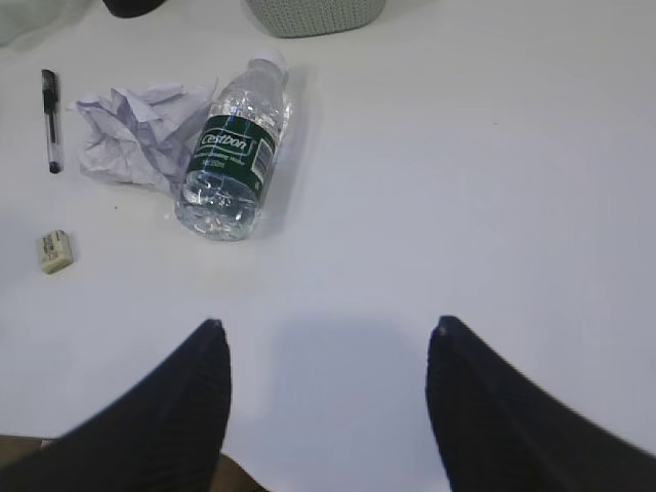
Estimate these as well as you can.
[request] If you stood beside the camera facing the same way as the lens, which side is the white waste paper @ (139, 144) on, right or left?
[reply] left
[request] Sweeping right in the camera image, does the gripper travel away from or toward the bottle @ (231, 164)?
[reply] away from
